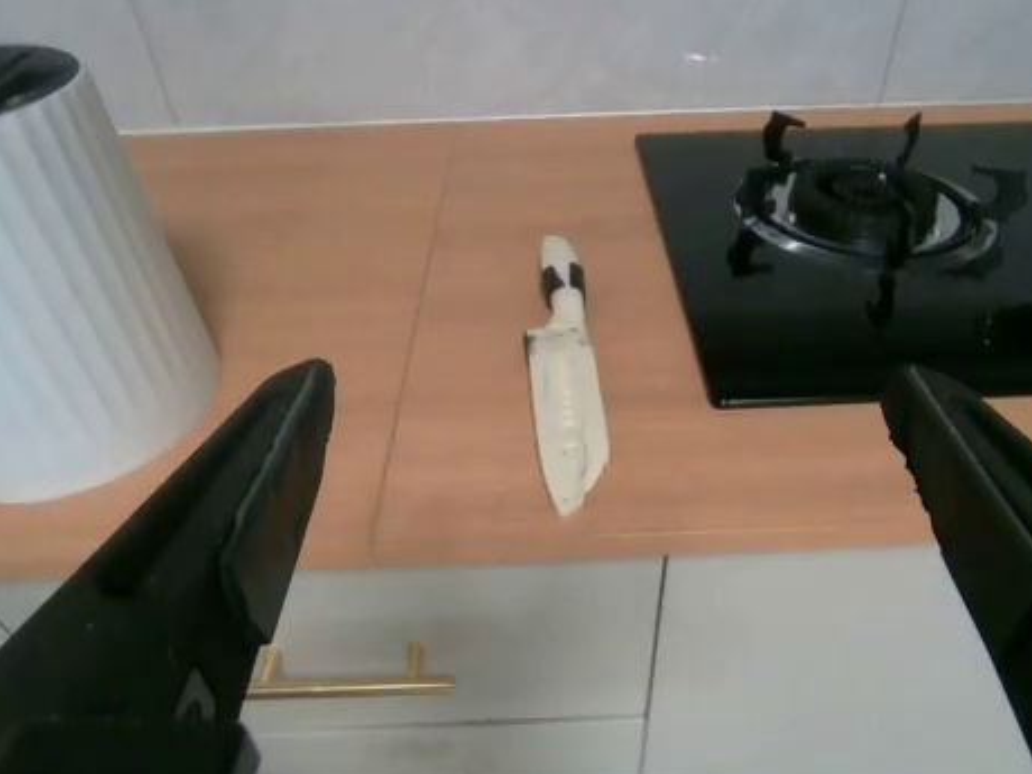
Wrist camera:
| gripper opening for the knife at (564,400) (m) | 0.04 |
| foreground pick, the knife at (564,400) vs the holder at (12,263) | holder |
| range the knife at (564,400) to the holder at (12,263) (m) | 0.28 |
